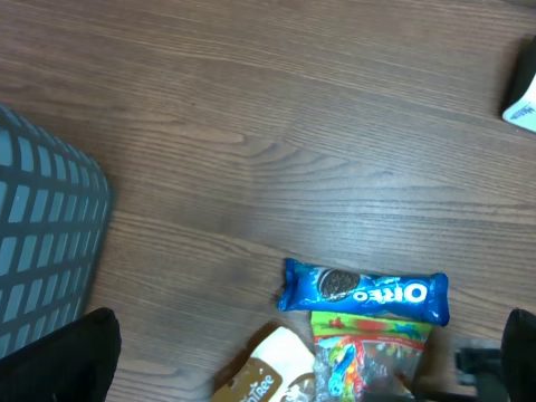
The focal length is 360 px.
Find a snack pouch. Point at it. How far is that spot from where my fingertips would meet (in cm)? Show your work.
Where the fingertips would meet: pixel (302, 330), depth: about 9.5 cm
Snack pouch: pixel (369, 347), depth: about 38.9 cm
Ahead = object depth - fingertip depth = 38.9 - 9.5 = 29.4 cm
Right of the fingertips: about 6.9 cm
Down from the fingertips: about 12.3 cm
Straight-line distance = sqrt(ahead^2 + right^2 + down^2) = sqrt(29.4^2 + 6.9^2 + 12.3^2) = 32.6 cm
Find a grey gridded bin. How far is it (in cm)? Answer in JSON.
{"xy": [29, 193], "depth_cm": 24.2}
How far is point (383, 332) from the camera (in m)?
0.392
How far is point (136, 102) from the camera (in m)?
0.436
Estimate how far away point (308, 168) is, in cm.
44.2
